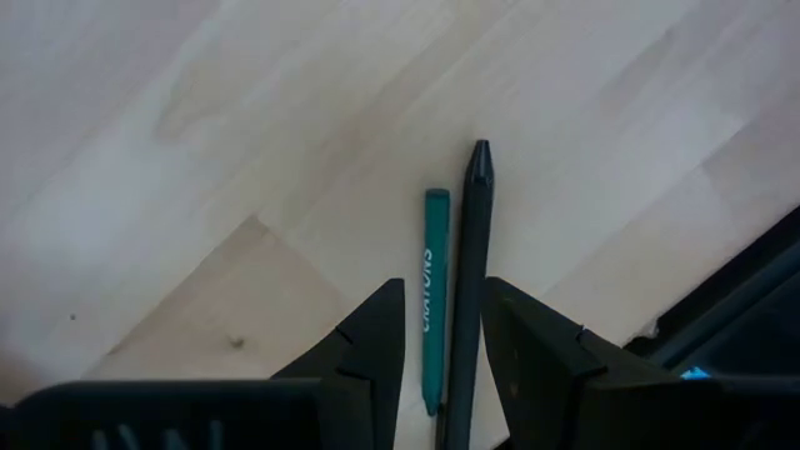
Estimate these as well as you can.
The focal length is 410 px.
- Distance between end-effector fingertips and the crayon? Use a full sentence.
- From the fingertips, the distance to the crayon comes to 3.3 cm.
